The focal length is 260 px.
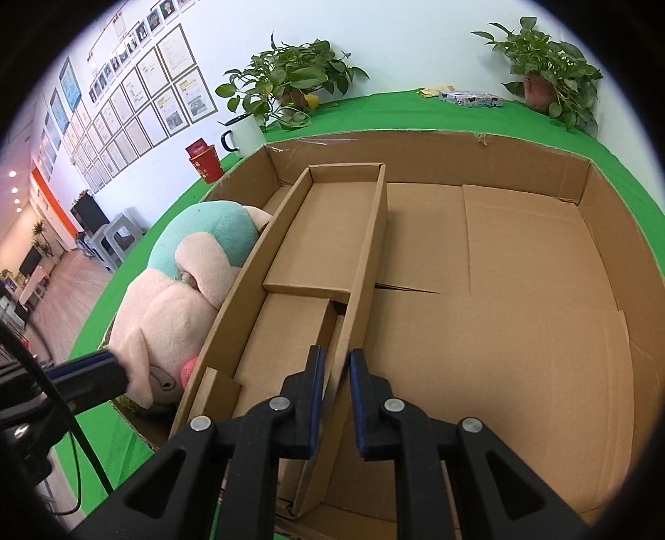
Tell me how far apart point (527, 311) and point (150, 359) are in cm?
24.2

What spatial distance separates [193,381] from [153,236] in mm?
430

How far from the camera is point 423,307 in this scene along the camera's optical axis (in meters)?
0.17

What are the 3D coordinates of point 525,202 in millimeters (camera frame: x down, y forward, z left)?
(-89, 206, -203)

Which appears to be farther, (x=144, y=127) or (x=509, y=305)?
(x=144, y=127)

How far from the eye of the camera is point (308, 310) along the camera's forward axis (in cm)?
15.8

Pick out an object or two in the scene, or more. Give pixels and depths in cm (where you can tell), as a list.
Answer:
- large open cardboard box (615,233)
- long cardboard divider tray (333,233): 18.4 cm

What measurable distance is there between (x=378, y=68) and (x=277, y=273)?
0.90 m

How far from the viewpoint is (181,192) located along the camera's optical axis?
4.706ft

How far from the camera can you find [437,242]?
0.21 metres

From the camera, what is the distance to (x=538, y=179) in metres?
0.20

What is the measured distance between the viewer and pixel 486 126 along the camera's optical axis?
0.38m

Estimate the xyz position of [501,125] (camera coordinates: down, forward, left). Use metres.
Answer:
(-0.341, 0.377, -0.353)

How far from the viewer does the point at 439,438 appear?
63 mm

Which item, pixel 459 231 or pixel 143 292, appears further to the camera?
pixel 459 231

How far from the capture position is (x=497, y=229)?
0.20m

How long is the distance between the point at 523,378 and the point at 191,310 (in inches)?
7.94

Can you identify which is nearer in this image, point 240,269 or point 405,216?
point 240,269
